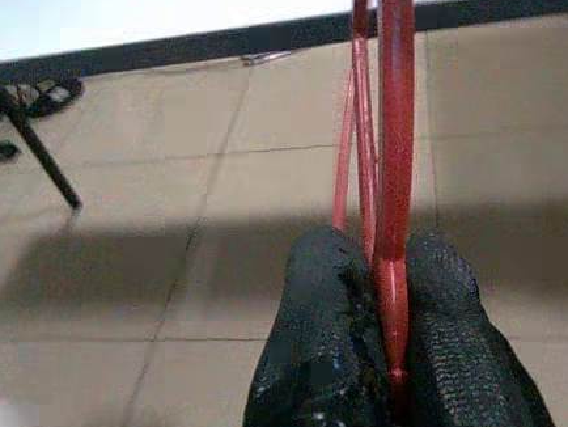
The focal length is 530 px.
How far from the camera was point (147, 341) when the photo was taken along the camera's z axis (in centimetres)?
98.2

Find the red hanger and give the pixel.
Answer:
(390,100)

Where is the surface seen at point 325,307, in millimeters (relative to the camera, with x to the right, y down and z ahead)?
(5, 12, 65)

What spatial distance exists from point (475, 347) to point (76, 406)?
100.7cm

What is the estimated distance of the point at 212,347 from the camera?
0.93m

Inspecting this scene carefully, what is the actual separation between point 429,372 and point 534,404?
0.039 ft

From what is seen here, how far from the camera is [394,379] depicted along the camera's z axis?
6.4 centimetres

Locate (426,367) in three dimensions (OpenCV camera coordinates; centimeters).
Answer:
(1.7, 1.8, 6.0)

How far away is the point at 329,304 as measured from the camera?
6.6 centimetres

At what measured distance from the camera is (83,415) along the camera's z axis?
925 mm

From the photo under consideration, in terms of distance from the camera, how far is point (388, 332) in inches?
2.64

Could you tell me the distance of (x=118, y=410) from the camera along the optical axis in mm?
906

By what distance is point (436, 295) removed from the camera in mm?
67
